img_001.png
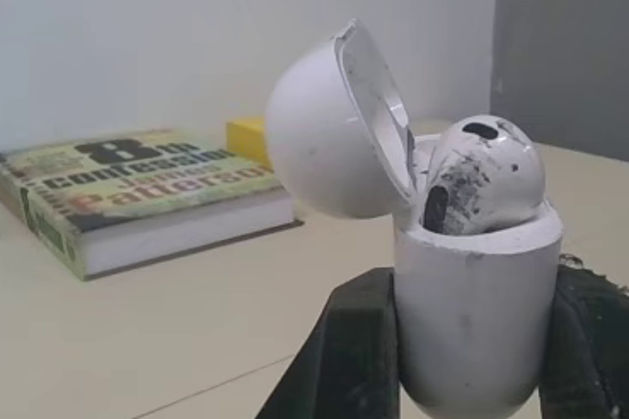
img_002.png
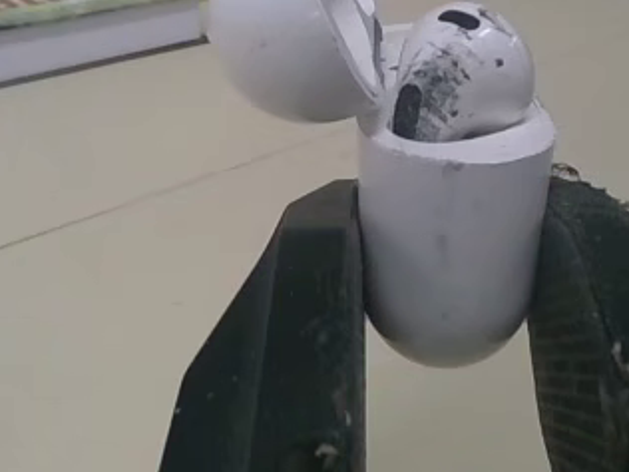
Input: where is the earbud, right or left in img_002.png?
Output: right
